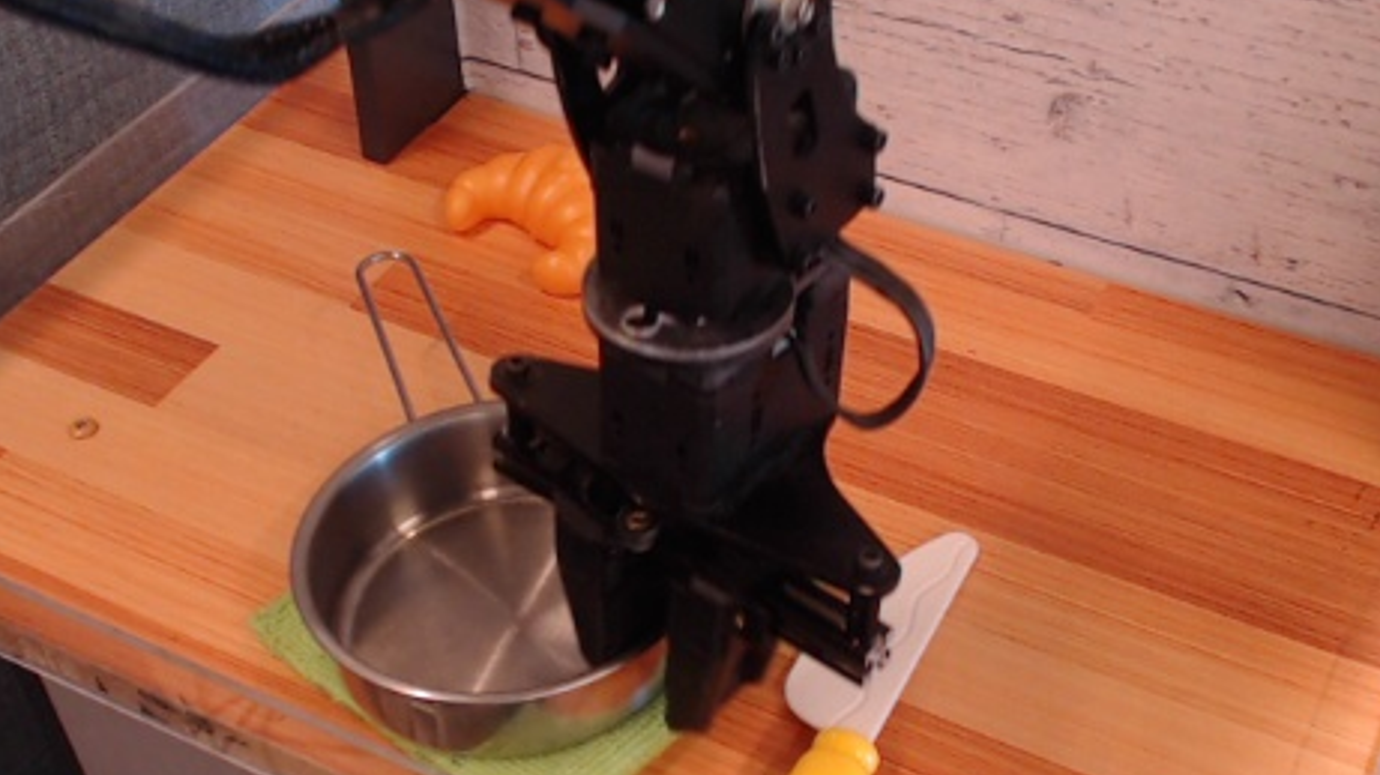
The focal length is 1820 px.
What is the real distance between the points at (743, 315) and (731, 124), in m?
0.035
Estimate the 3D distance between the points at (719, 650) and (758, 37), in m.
0.139
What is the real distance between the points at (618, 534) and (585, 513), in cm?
1.1
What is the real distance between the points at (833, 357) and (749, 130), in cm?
8.5
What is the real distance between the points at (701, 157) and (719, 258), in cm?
1.8
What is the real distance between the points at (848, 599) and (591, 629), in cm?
7.4
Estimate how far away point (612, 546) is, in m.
0.384
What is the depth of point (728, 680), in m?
0.377
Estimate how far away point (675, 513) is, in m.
0.360
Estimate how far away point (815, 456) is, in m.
0.371
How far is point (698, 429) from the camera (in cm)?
34.2
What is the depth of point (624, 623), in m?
0.409
